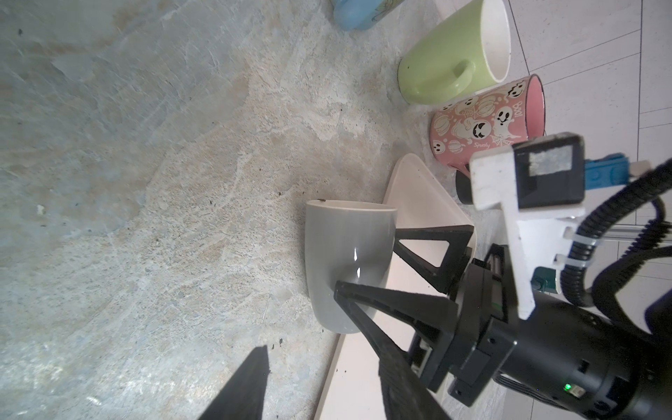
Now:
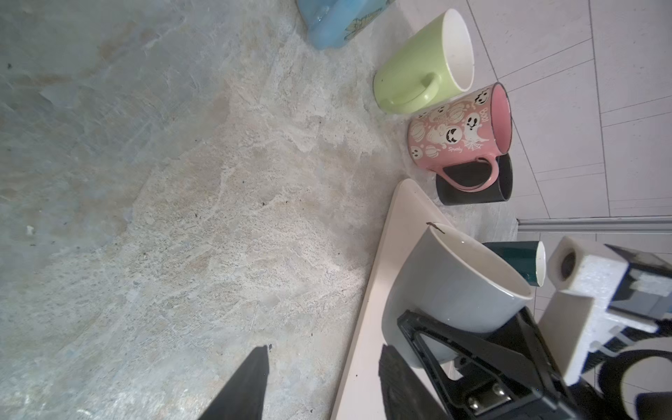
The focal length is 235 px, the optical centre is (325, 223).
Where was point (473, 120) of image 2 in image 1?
[504, 114]
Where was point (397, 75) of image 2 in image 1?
[425, 62]
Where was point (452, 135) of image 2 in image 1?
[479, 130]
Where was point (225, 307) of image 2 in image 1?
[237, 298]
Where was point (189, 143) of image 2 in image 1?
[206, 125]
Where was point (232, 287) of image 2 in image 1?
[245, 279]
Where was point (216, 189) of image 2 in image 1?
[232, 176]
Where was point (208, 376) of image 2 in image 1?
[218, 368]
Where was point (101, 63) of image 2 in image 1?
[116, 34]
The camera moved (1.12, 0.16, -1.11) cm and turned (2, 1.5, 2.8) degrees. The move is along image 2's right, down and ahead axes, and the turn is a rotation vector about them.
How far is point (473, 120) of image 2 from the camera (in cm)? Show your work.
In image 1: (504, 114)
Lens distortion: small, but non-square pixels can throw off triangulation
Depth ≈ 30.5 cm
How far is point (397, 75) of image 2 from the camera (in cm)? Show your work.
In image 1: (425, 62)
Lens distortion: small, but non-square pixels can throw off triangulation
Depth ≈ 29.2 cm
